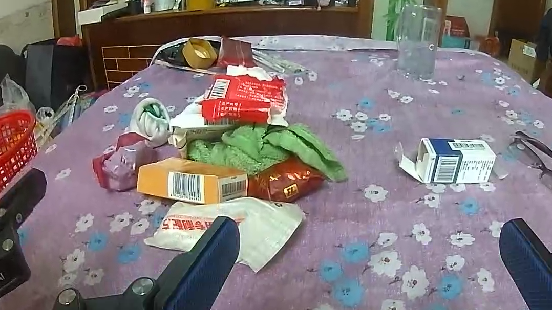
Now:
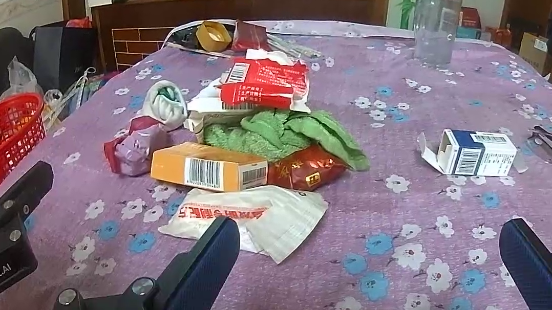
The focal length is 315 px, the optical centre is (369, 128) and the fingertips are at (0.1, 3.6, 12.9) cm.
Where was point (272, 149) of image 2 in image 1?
[251, 162]
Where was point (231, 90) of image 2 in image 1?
[211, 106]
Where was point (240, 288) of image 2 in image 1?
[220, 296]
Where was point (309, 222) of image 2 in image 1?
[284, 232]
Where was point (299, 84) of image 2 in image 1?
[277, 99]
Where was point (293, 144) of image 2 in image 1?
[271, 157]
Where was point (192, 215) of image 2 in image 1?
[175, 226]
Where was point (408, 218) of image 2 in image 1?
[385, 227]
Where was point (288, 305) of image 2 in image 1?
out of view
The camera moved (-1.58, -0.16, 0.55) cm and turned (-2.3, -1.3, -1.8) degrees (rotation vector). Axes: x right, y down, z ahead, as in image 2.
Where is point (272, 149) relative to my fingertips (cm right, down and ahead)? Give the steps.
Match in image 1: (251, 162)
Lens distortion: too large to triangulate
Depth: about 26.4 cm
Right of the camera: about -8.5 cm
Down from the camera: about 1.8 cm
From the fingertips = (right, down, depth) - fingertips = (-8.5, 1.8, 26.4) - (0.1, 3.6, 12.9) = (-8.6, -1.8, 13.5) cm
Would closing now pinch that exact spot? no
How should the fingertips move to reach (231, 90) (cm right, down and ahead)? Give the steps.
Match in image 1: (211, 106)
Lens distortion: too large to triangulate
Depth: about 26.6 cm
Right of the camera: about -12.6 cm
Down from the camera: about -3.5 cm
From the fingertips = (right, down, depth) - fingertips = (-12.6, -3.5, 26.6) - (0.1, 3.6, 12.9) = (-12.7, -7.1, 13.7) cm
Would closing now pinch that exact spot? no
